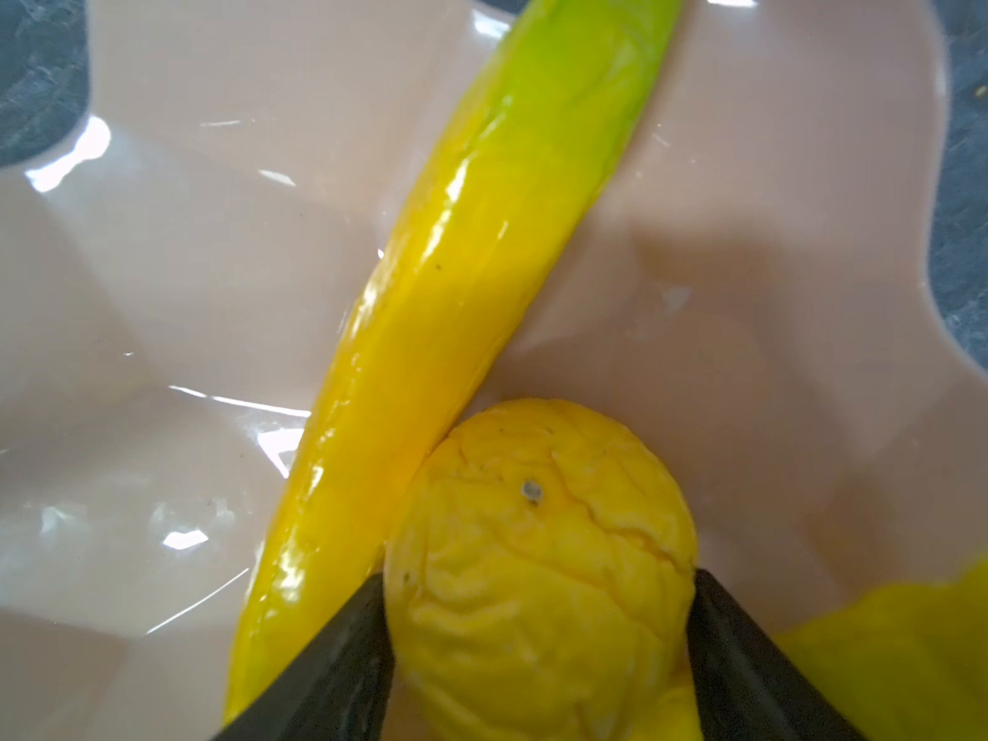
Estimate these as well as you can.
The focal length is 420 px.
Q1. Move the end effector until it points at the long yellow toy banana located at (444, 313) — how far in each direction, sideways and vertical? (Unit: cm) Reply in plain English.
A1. About 2.0 cm left and 6.0 cm up.

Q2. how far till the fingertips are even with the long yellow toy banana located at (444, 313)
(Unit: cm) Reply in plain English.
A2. That'd be 1.5 cm.

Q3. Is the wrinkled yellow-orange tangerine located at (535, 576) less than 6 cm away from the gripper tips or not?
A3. yes

